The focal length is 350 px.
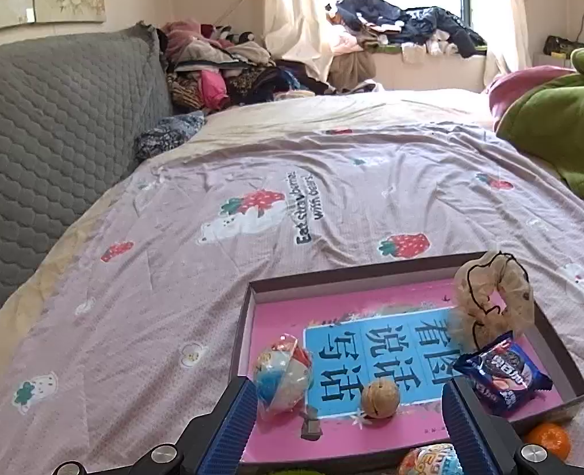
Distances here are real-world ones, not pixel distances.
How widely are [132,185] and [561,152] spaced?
1.040 meters

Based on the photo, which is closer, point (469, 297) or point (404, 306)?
point (469, 297)

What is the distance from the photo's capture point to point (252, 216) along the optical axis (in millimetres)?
601

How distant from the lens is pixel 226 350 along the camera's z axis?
1.183 feet

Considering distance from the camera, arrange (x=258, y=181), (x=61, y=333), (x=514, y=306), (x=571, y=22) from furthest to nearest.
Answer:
(x=571, y=22) > (x=258, y=181) > (x=61, y=333) > (x=514, y=306)

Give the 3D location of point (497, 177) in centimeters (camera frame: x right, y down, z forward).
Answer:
(39.2, -13.0, 60.4)

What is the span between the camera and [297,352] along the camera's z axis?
28.5 centimetres

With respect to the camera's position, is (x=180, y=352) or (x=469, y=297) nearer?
(x=469, y=297)

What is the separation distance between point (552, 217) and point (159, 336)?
0.607m

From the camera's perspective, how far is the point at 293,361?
0.277 meters

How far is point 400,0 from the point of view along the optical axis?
2731 millimetres

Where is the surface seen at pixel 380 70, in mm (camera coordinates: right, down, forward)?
(641, -1349, 2550)

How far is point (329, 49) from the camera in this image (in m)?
2.298

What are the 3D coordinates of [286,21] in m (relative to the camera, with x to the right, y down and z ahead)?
(-0.100, -1.510, 2.150)

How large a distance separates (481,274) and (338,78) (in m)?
2.497

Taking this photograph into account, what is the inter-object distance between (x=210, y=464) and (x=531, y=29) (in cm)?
336.8

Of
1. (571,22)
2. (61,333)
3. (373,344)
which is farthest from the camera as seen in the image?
(571,22)

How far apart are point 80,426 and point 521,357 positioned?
0.440m

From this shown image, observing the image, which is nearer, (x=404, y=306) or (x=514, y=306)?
(x=514, y=306)

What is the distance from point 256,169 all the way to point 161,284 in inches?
15.27

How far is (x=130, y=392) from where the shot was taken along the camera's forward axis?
12.67 inches

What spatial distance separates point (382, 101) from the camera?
4.458 ft

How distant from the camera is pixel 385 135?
2.768 ft
